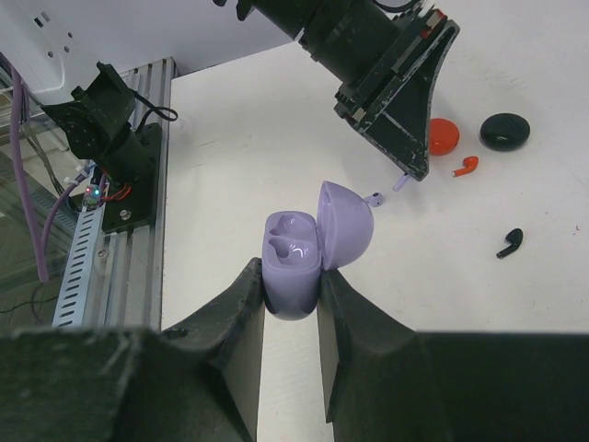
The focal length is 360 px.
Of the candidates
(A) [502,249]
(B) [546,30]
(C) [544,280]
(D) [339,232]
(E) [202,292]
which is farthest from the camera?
(B) [546,30]

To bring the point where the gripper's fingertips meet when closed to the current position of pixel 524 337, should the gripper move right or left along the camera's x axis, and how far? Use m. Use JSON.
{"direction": "right", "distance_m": 0.023}

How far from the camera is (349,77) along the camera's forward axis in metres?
0.276

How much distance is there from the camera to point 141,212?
17.76 inches

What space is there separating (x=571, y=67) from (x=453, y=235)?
0.302 meters

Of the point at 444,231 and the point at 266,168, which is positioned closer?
the point at 444,231

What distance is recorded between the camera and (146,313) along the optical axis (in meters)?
0.377

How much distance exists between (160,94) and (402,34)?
49.9 cm

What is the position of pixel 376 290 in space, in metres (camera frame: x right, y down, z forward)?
(0.075, 0.062, 0.334)

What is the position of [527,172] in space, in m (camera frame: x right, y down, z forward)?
(0.244, -0.053, 0.373)

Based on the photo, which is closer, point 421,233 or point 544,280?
point 544,280

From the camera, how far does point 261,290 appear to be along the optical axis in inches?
4.76

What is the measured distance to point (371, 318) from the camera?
8.6 cm

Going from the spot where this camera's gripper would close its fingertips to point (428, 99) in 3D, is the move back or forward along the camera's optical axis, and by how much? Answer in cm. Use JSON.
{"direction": "forward", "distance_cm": 12.9}

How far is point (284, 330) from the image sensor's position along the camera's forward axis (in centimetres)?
33.1

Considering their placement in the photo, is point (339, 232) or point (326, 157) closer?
point (339, 232)

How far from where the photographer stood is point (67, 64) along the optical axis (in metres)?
0.358

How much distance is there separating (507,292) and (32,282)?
2.960ft

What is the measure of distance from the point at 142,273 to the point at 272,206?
16.8 centimetres

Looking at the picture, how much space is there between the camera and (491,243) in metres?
0.336

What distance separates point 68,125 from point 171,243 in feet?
0.559

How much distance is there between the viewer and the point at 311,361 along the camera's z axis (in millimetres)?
309

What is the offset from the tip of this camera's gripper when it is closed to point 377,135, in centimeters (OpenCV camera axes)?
(6.7, -8.8, 13.6)

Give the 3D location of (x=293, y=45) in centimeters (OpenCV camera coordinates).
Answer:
(-0.5, -30.9, 62.0)

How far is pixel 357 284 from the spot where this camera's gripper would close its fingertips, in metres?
0.205

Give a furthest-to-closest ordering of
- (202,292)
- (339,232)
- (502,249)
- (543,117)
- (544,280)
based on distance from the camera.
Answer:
1. (543,117)
2. (202,292)
3. (502,249)
4. (544,280)
5. (339,232)

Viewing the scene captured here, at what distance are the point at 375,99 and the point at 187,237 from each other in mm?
266
